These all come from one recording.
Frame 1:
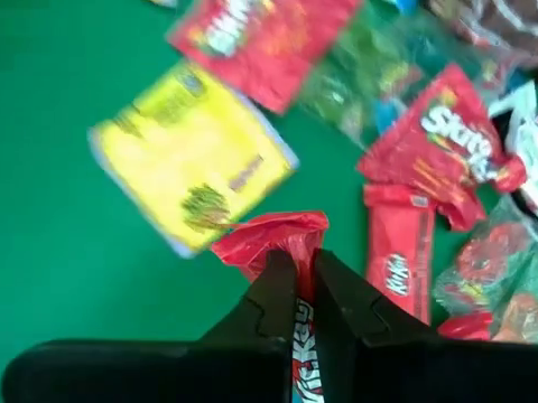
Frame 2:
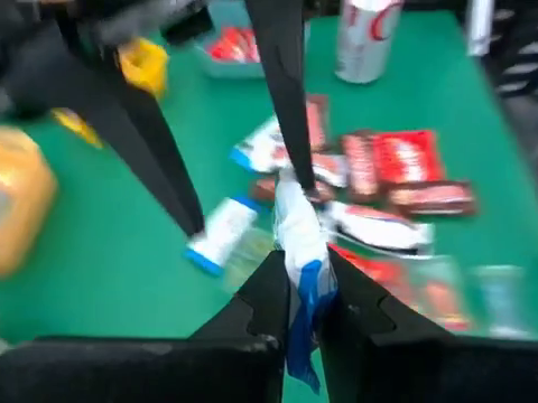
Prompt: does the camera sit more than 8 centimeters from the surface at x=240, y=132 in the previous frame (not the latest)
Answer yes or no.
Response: Yes

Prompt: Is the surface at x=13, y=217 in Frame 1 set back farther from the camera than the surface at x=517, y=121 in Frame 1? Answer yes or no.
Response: No

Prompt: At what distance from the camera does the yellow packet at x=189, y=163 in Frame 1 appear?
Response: Looks like 18.4 centimeters.

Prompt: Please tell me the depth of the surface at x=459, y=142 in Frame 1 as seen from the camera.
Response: Maybe 19.0 centimeters.

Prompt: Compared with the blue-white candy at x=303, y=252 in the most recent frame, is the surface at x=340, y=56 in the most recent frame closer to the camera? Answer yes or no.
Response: No

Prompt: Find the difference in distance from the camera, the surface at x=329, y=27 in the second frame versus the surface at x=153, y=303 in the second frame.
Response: 21.2 centimeters behind.

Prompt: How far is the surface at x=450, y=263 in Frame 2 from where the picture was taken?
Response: Estimated at 35.4 centimeters.

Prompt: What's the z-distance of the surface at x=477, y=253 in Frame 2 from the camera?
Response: 36.3 centimeters, roughly.

